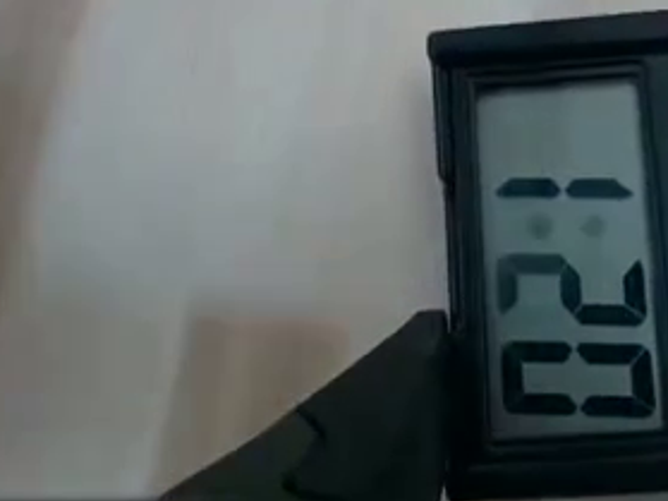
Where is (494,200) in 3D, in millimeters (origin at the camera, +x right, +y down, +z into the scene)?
(20, -6, 96)

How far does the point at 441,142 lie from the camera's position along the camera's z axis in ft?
0.326

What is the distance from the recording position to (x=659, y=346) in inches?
3.47

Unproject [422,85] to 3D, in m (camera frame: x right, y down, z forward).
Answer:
(0.013, -0.024, 0.112)

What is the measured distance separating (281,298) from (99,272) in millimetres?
27

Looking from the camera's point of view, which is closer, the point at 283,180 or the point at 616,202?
the point at 616,202

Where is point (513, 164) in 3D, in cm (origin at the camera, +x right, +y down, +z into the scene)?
(2.2, -1.1, 9.6)

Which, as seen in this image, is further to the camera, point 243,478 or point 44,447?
point 44,447

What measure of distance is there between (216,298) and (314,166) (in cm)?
2.3

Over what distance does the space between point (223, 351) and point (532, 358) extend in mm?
45

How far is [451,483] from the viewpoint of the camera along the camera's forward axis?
9.4 centimetres

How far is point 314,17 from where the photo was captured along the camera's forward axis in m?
0.118

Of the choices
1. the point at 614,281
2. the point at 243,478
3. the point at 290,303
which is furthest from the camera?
the point at 290,303

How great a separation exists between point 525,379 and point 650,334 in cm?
1.6

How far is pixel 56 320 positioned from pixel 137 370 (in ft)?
0.048

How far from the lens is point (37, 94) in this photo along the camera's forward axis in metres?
0.129

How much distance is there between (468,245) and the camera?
9.6 cm

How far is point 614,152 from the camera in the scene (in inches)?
3.64

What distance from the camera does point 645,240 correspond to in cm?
9.0

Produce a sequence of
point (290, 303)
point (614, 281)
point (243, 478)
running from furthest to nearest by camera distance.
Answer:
point (290, 303), point (614, 281), point (243, 478)

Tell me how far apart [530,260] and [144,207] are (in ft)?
0.191

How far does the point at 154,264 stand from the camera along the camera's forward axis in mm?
120
